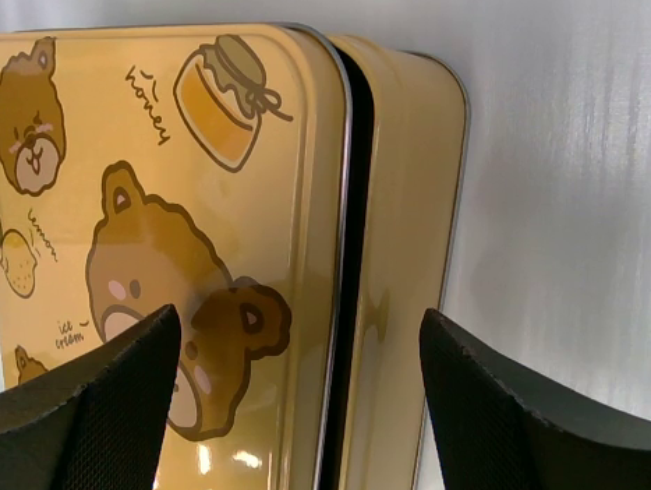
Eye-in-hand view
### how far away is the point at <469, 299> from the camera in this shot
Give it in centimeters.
17.7 centimetres

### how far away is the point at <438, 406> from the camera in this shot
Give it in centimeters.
12.7 centimetres

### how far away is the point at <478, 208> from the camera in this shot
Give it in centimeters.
17.1 centimetres

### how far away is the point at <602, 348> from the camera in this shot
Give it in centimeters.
15.8 centimetres

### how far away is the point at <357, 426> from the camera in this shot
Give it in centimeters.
14.5 centimetres

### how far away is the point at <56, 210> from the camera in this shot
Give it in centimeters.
18.6 centimetres

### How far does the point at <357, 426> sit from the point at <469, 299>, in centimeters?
5.9 centimetres

